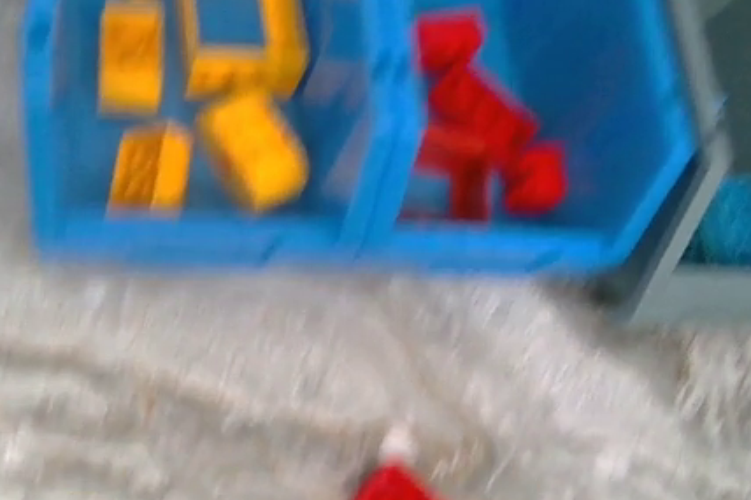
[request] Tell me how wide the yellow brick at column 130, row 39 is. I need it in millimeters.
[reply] 33 mm
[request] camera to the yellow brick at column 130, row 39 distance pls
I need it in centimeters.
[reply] 36.8 cm
